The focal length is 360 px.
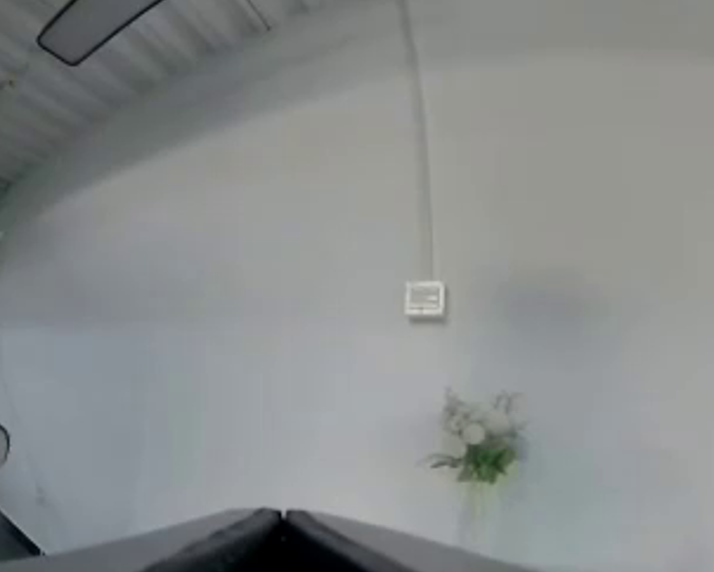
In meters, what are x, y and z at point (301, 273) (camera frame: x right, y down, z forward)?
(-0.154, -0.038, 1.000)

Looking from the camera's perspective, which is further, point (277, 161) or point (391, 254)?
point (277, 161)

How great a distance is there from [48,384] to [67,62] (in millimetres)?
1466

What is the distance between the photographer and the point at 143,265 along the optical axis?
1.239 m

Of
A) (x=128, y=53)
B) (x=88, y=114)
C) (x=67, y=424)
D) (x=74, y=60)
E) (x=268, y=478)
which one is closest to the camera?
(x=268, y=478)

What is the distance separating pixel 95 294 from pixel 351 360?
1214 millimetres

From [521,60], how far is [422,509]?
123.2cm

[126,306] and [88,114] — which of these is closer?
[126,306]

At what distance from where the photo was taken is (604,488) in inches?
24.76

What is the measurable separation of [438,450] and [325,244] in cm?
60.5

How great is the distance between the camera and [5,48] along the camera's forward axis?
3.667 feet

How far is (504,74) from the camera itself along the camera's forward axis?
976mm

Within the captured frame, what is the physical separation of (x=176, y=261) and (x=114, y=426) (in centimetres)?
68.5

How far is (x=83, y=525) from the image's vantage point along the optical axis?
3.323 ft

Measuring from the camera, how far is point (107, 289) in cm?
128.9

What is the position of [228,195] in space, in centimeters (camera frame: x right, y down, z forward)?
(-43.5, -32.5, 118.2)

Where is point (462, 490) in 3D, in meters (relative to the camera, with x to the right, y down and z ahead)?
(0.247, 0.440, 0.716)

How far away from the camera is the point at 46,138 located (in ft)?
5.952

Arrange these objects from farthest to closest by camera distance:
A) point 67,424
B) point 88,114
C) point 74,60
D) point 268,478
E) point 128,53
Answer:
1. point 88,114
2. point 128,53
3. point 67,424
4. point 74,60
5. point 268,478

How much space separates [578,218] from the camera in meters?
0.811

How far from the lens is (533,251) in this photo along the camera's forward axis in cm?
82.4

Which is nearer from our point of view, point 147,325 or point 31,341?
point 147,325

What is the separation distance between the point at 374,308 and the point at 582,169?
0.624 meters
